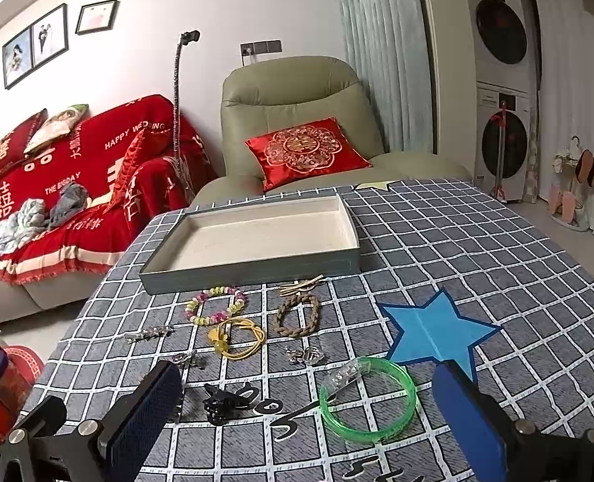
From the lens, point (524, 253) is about 34.6 cm away.
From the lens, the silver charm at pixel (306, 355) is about 25.0 cm away.
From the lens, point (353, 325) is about 27.9 cm away.
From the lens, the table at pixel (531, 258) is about 33.2 cm away.
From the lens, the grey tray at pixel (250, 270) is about 35.0 cm away.
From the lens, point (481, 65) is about 137.1 cm away.
